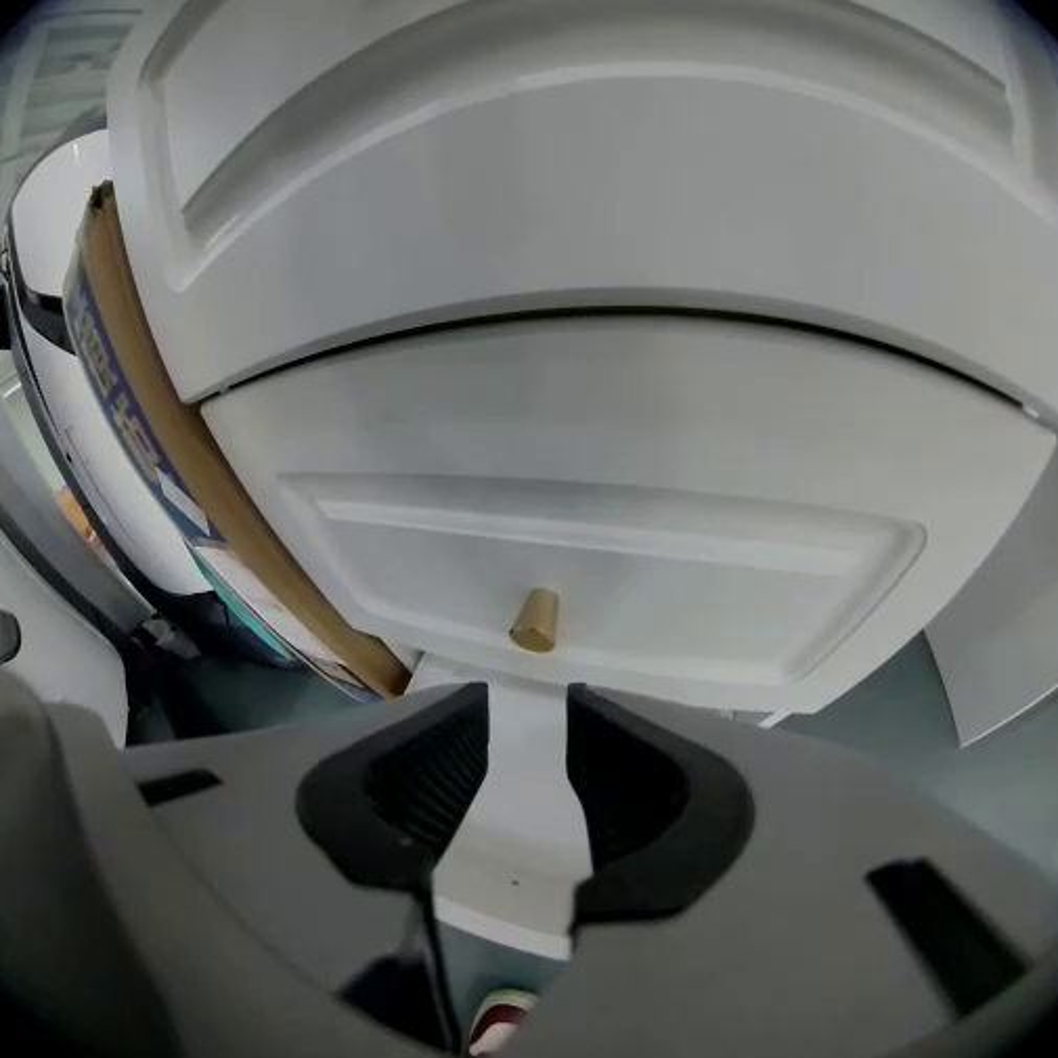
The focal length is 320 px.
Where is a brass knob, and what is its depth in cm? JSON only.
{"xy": [535, 619], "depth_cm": 12.7}
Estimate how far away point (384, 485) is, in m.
0.122
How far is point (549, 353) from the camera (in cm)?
7.0
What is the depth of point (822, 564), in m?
0.089
